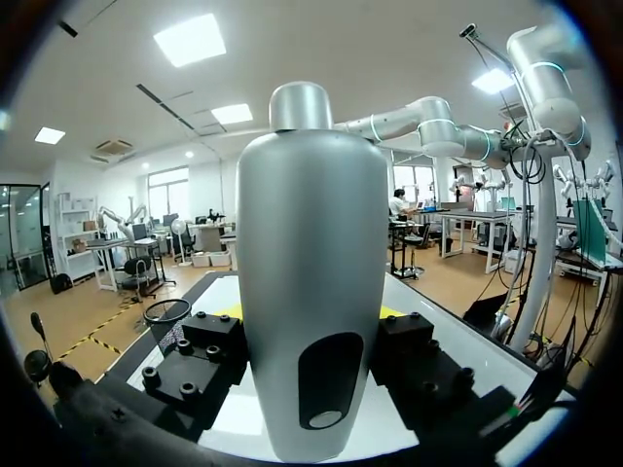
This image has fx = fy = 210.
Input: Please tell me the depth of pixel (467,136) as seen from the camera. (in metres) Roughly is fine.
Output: 0.5 m.
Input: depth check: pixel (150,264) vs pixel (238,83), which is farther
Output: Pixel (238,83).
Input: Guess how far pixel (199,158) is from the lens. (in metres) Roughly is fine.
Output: 4.6 m.
